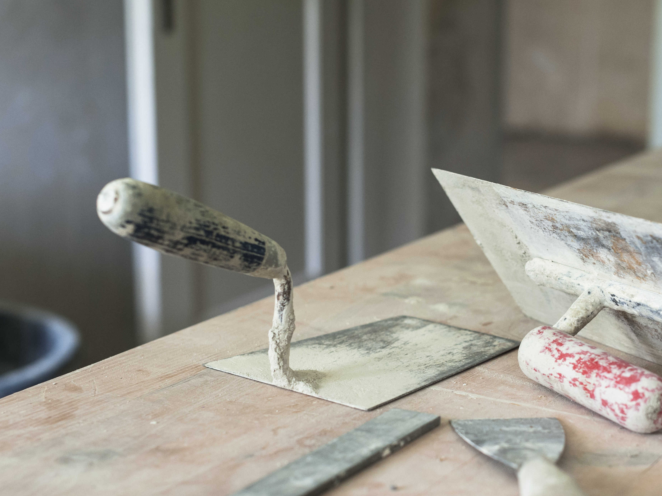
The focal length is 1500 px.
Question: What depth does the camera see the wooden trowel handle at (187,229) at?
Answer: Estimated at 92.5 cm.

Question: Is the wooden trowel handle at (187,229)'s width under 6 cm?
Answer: yes

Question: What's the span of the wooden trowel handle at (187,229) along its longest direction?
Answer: Roughly 12.5 cm.

